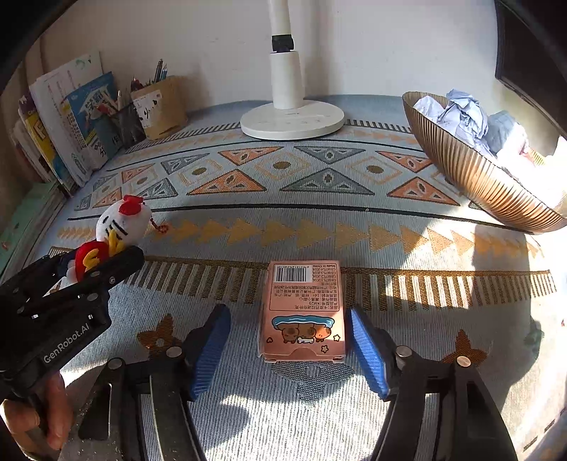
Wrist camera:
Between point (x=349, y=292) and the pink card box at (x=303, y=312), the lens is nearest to the pink card box at (x=303, y=312).
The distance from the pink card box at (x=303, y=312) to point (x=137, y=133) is 518 mm.
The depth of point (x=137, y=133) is 355 mm.
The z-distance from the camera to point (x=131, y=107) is 305 mm.
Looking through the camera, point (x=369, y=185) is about 193 mm away.
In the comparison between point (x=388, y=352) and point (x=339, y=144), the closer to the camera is point (x=388, y=352).
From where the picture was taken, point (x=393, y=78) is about 275 mm away.
